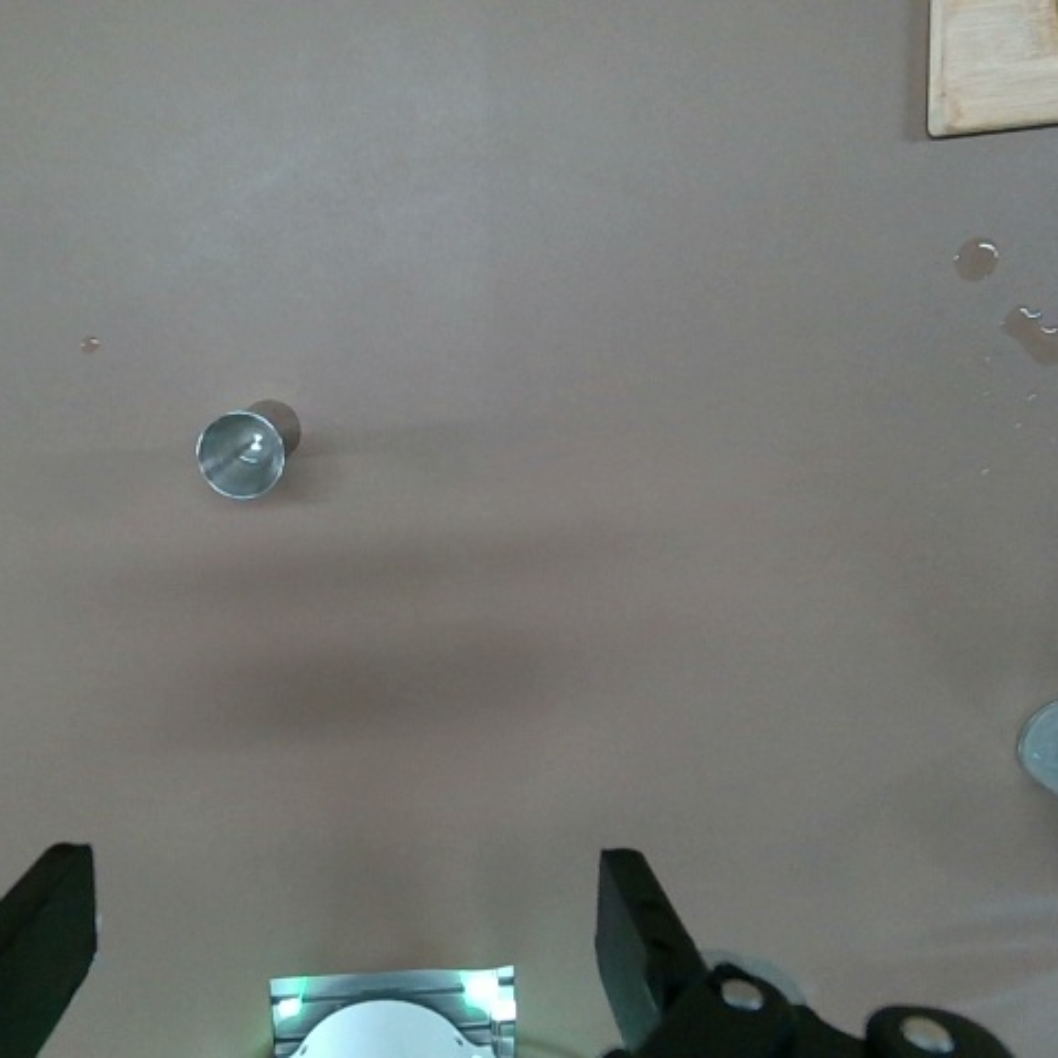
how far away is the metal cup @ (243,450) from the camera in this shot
21.9 in.

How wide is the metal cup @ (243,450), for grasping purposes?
2.8 in.

